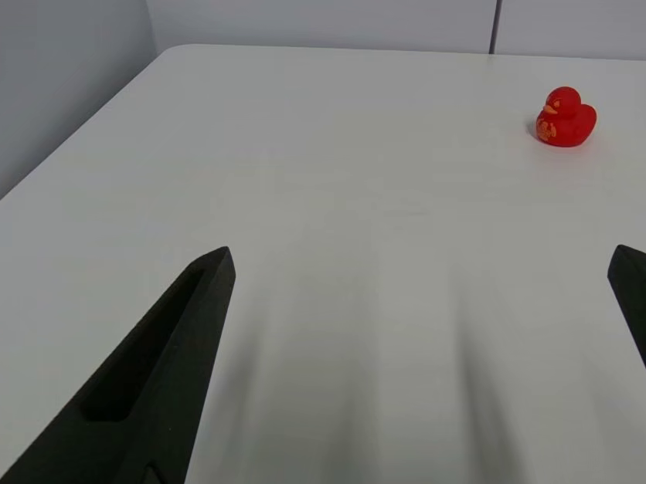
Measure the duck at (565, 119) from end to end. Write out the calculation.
Real size: about 4.4 cm
Edges: (542, 107), (590, 133)
Apparent size = sqrt((590 - 542)^2 + (133 - 107)^2) = 55 px
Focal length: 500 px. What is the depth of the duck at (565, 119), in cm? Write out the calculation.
Depth = focal length * real size / apparent size = 500 * 4.4 / 55 = 40.0 cm
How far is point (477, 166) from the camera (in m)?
0.374
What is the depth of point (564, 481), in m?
0.190
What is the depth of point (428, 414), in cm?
21.0
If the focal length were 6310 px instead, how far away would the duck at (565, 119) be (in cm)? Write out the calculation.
Depth = focal length * real size / apparent size = 6310 * 4.4 / 55 = 504.8 cm
